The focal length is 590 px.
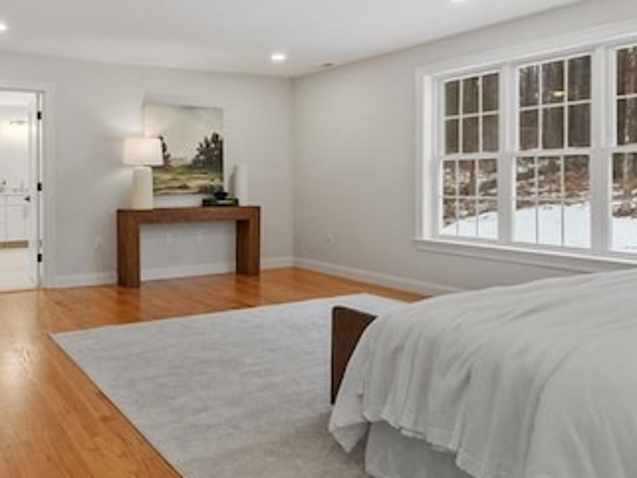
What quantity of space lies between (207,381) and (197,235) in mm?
3691

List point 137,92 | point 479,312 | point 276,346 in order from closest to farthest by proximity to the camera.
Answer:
point 479,312, point 276,346, point 137,92

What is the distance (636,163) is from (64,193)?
16.0 ft

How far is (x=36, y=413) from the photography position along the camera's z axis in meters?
2.68

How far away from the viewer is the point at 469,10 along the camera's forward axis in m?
4.70

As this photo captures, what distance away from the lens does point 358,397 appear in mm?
2343

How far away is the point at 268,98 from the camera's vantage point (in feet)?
23.6

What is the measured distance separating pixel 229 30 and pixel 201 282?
2.69 metres

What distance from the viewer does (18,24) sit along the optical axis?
4.29m

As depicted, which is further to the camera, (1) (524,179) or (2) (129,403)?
(1) (524,179)

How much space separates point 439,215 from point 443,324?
3887 mm

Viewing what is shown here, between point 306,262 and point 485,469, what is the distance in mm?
5542

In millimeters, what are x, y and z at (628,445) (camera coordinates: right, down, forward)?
(705, 480, 1603)

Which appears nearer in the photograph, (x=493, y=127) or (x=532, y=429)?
(x=532, y=429)

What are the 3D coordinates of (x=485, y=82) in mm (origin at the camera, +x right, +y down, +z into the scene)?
(1425, -1407, 5541)

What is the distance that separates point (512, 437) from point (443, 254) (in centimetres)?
398

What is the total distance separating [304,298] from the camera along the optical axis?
552cm

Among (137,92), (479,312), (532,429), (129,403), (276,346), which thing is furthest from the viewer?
(137,92)

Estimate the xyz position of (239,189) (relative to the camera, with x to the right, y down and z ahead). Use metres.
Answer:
(-0.96, -0.59, 6.86)

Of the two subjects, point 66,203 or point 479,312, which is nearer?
point 479,312

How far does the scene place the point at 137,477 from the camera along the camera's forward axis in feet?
7.27

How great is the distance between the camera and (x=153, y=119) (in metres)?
6.19

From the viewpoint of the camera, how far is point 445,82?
5.85 metres
